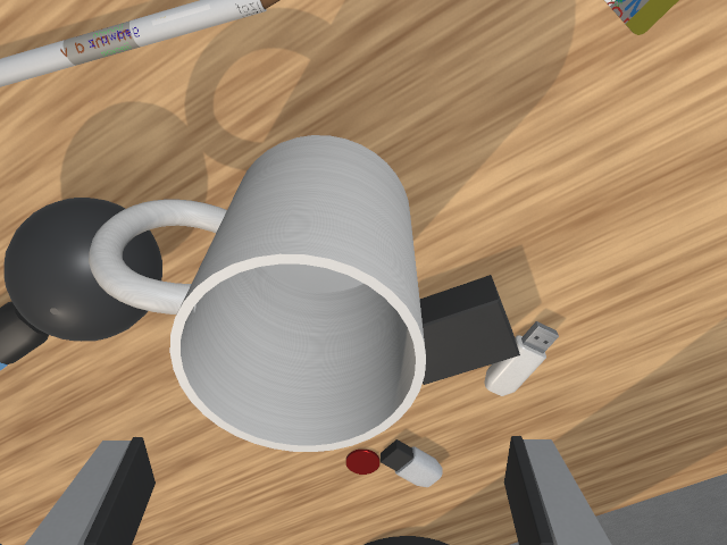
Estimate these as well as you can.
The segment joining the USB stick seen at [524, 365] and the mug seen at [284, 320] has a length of 0.117 metres.
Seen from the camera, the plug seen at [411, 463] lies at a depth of 0.318 metres.
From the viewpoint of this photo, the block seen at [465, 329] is 0.257 metres away.
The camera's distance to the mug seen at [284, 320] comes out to 0.245 metres.
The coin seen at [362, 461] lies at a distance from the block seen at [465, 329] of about 0.117 metres.
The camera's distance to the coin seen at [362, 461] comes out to 0.331 metres.
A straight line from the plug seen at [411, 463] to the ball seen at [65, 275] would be 0.198 metres long.
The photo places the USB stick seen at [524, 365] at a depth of 0.281 metres.
